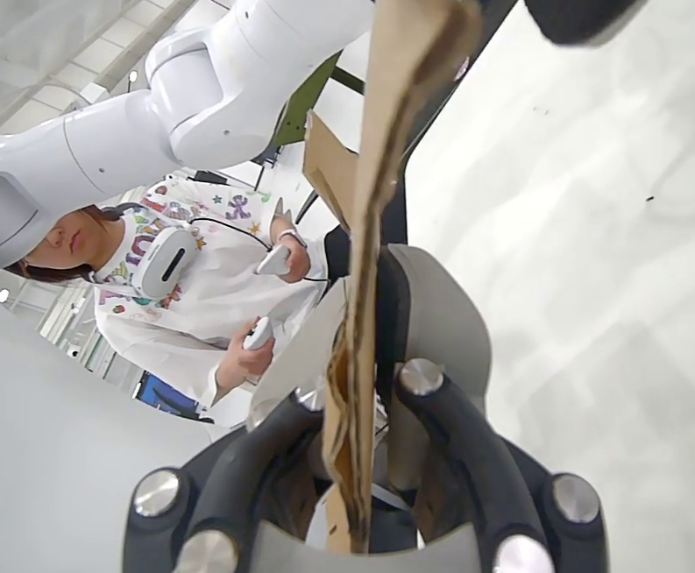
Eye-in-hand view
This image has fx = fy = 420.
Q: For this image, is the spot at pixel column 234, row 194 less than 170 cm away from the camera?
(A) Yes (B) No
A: A
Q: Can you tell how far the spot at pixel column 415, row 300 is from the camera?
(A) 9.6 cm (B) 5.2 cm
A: A
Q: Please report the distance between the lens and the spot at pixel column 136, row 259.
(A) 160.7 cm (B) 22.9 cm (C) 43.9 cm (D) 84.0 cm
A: D
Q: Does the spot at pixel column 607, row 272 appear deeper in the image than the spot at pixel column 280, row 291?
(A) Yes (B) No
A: B
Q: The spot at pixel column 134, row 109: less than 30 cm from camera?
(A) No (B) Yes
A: A
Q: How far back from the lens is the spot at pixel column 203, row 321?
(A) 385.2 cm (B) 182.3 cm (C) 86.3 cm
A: C
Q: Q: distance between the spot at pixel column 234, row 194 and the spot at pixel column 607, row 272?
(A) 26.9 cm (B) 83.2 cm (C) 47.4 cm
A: B
